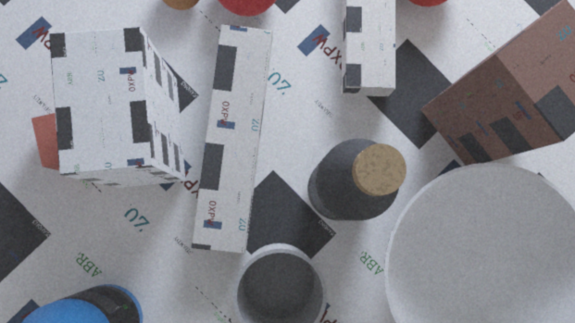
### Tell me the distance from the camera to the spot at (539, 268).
about 580 mm

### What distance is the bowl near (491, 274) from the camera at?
about 592 mm

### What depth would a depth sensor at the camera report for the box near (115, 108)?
about 437 mm

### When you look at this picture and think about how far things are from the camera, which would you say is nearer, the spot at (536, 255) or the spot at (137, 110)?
the spot at (137, 110)

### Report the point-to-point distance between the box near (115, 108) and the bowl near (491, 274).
about 371 mm

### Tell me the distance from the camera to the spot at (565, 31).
about 407 mm

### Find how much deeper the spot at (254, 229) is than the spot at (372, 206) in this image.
about 158 mm

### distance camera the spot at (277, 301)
about 585 mm

